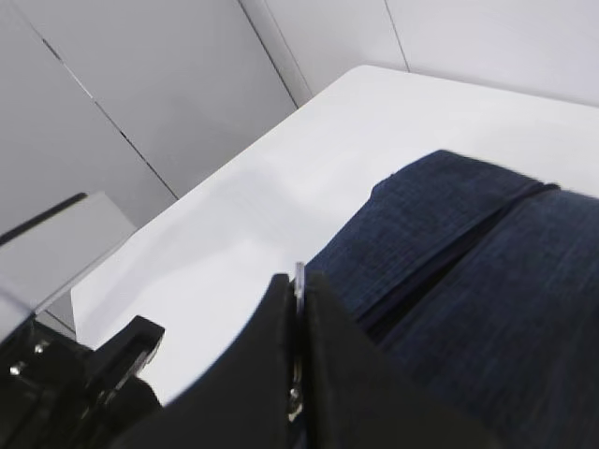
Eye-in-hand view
(1) distance from camera to the point at <504, 107>?
Solution: Seen from the camera, the point at <504, 107> lies at a depth of 54.0 cm.
(2) Would you say the point at <352, 48> lies more than 44 cm from where the camera is? Reply YES or NO.
Solution: YES
(3) Can you tell how far the point at <254, 118> is from the camera?
Solution: The camera is separated from the point at <254, 118> by 119.1 cm.
(4) How distant is the point at <566, 178> from the point at <320, 372>?
Solution: As the crow flies, the point at <320, 372> to the point at <566, 178> is 42.4 cm.
(5) How far is the point at <127, 320> from me, looking through this camera?
Solution: Looking through the camera, the point at <127, 320> is about 59.5 cm away.
(6) Is the point at <265, 19> further away from the camera than the point at <320, 372>? Reply YES or NO.
Solution: YES
